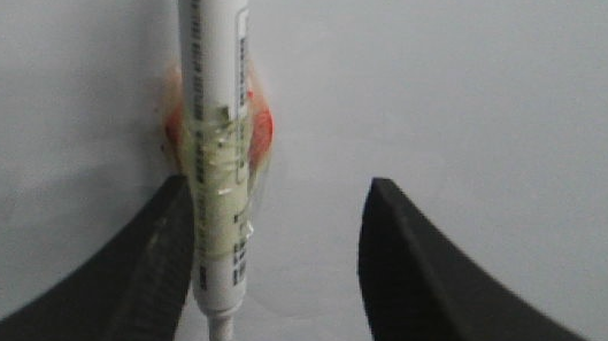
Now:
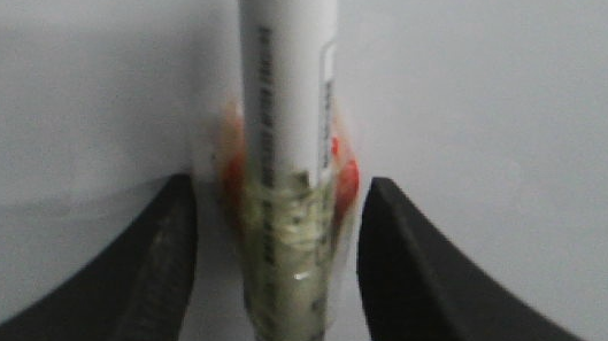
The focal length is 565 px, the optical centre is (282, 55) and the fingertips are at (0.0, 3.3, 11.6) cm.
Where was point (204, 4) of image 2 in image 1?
out of view
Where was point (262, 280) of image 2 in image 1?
[196, 198]
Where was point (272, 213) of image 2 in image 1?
[202, 141]
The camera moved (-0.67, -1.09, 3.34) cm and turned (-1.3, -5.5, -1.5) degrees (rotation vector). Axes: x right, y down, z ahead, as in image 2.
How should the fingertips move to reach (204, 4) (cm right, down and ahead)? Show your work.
In image 1: out of view, so can't triangulate
Depth ~ 11.0 cm
Right of the camera = (x - centre x) * depth / focal length = (204 - 282) * 11.0 / 565 = -1.5 cm
Down from the camera = (y - centre y) * depth / focal length = (4 - 55) * 11.0 / 565 = -1.0 cm
Offset = (right, down, depth) - fingertips = (-1.5, -1.0, 11.0) - (0.0, 3.3, 11.6) = (-1.5, -4.3, -0.6) cm
Is that point where the fingertips would close? no
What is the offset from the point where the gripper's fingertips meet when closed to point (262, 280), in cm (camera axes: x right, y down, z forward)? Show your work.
In image 1: (196, 198)
Lens distortion: small
Without the rotation = (196, 198) rotated by (1.3, 5.5, 1.5) degrees = (248, 181)
Parallax in y = 181 - 280 = -99 px
Pixels from centre = 181 - 55 = 126 px
Depth = (focal length * move down - pixels from centre * move ahead) / parallax = (565 * (-1.09) - 126 * 3.34) / (-99) = (-615.85 - 420.84) / (-99) = -1036.69 / (-99) = 10.5 cm
Right of the camera = (x - centre x) * depth / focal length = (262 - 282) * 10.5 / 565 = -0.4 cm
Down from the camera = (y - centre y) * depth / focal length = (280 - 55) * 10.5 / 565 = 4.2 cm
Offset = (right, down, depth) - fingertips = (-0.4, 4.2, 10.5) - (0.0, 3.3, 11.6) = (-0.4, 0.9, -1.1) cm
Is that point where the fingertips would close? yes
